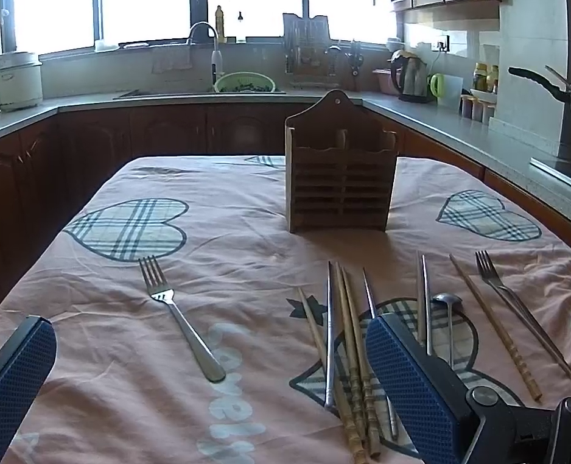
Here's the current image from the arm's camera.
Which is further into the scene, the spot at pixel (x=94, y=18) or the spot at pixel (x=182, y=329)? spot at pixel (x=94, y=18)
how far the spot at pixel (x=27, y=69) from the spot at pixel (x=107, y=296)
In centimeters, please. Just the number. 172.5
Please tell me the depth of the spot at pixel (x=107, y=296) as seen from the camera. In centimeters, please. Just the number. 34.8
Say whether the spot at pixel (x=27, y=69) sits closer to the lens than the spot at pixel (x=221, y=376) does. no
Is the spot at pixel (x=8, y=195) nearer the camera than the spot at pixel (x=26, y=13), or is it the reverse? spot at pixel (x=8, y=195)
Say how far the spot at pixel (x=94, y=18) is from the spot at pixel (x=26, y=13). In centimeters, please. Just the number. 54.3
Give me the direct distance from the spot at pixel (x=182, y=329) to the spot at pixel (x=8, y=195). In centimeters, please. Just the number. 121.9
